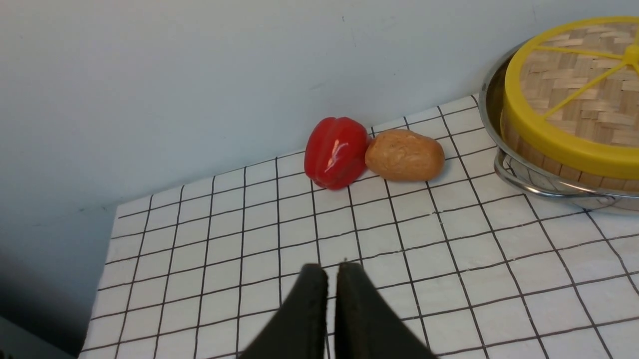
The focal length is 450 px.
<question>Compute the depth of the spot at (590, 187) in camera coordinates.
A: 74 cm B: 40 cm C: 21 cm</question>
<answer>B</answer>
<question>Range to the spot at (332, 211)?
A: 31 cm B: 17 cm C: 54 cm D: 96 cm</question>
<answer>C</answer>
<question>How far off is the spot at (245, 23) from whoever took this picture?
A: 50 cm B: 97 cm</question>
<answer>A</answer>
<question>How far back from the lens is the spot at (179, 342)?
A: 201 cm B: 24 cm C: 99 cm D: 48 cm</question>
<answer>D</answer>
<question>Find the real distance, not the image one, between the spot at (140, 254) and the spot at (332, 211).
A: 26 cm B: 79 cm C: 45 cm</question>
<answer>A</answer>
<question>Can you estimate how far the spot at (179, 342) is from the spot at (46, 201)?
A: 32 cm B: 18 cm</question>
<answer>A</answer>
